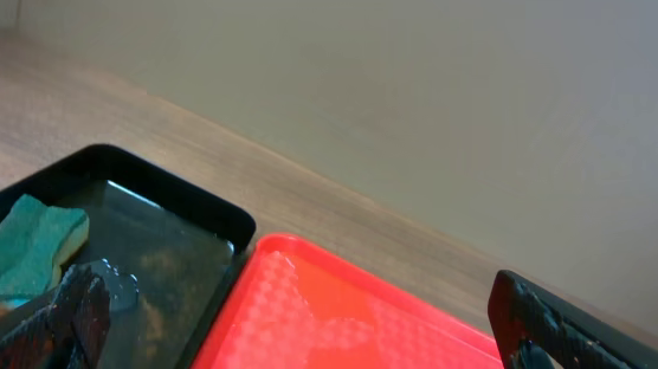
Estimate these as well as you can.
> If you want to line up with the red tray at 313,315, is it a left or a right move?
Right, judging by the image.
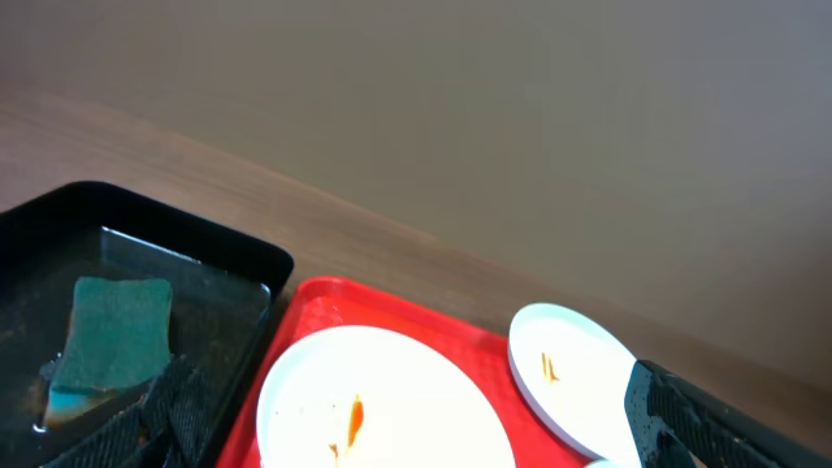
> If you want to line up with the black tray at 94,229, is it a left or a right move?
Left, judging by the image.
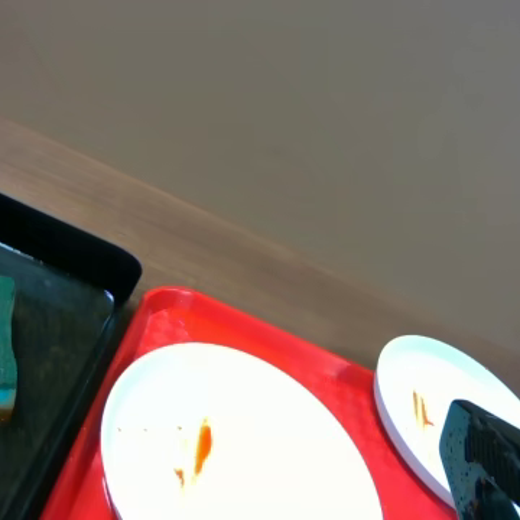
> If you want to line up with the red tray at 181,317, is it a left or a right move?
Left, judging by the image.
